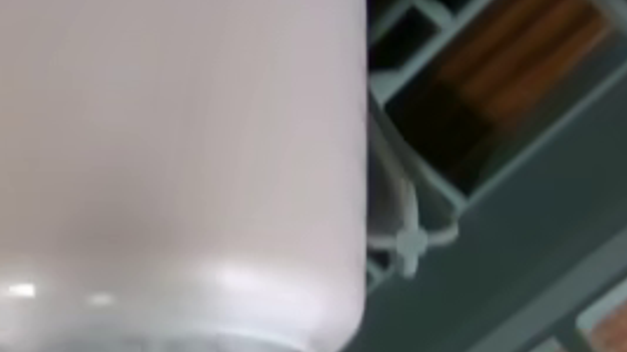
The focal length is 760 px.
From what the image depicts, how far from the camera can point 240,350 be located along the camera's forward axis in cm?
9.1

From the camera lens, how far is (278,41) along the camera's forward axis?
0.302ft

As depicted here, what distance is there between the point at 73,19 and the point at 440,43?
4.27 inches

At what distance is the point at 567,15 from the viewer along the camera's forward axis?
198 millimetres

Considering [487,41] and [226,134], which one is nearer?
[226,134]

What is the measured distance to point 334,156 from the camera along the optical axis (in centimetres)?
9.7

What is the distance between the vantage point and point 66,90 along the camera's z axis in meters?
0.084

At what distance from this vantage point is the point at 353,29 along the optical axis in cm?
10.3

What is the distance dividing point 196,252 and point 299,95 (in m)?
0.023

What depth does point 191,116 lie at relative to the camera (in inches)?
3.42

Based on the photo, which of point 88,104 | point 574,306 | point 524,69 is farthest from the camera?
point 524,69

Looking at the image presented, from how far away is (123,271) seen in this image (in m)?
0.082

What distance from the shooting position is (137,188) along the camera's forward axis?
84 millimetres

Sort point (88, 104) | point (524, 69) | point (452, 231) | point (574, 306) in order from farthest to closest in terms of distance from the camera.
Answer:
point (524, 69), point (574, 306), point (452, 231), point (88, 104)

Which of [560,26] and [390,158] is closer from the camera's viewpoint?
[390,158]

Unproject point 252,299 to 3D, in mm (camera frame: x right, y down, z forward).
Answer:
(-7, 14, 87)

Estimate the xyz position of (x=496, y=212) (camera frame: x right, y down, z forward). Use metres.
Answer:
(0.040, 0.008, 0.188)

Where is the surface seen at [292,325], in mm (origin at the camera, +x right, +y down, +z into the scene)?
(-3, 18, 91)

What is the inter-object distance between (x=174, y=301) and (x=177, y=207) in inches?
0.41
